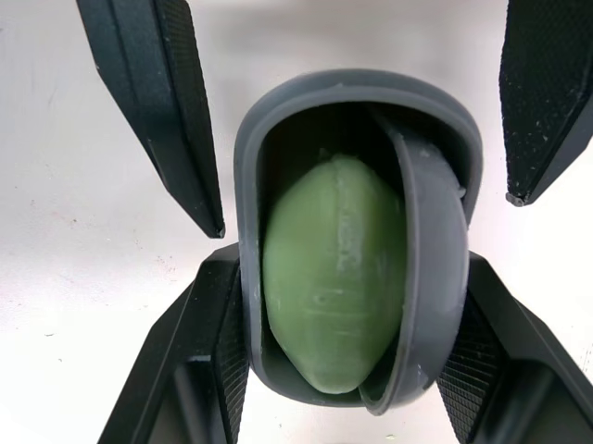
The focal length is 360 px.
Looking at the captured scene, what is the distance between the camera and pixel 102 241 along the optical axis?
0.14 m

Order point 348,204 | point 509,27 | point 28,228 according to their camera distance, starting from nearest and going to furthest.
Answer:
point 348,204 < point 509,27 < point 28,228

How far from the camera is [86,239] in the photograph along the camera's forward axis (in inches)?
5.43

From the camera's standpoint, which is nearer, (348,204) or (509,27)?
(348,204)

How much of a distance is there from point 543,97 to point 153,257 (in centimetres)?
13.2

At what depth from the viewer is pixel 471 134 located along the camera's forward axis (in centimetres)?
7.6

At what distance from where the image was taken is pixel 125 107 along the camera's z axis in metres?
0.07

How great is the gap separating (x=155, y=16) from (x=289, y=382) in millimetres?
72

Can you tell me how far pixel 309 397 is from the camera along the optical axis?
0.07 m

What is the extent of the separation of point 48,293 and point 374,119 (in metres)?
0.14

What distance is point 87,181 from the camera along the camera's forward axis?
137mm

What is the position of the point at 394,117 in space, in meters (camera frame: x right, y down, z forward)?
(0.016, -0.018, 0.062)

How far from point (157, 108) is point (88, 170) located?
8.9 centimetres

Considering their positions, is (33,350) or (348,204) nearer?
(348,204)

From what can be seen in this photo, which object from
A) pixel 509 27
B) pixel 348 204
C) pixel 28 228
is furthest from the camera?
pixel 28 228

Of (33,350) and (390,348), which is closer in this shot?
(390,348)

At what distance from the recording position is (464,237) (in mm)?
60

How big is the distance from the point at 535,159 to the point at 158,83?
79 mm

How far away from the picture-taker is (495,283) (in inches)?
2.76

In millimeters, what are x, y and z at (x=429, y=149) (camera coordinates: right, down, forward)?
(23, -13, 62)

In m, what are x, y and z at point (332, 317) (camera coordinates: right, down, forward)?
(0.005, 0.015, 0.057)

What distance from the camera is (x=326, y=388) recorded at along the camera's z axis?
0.214ft
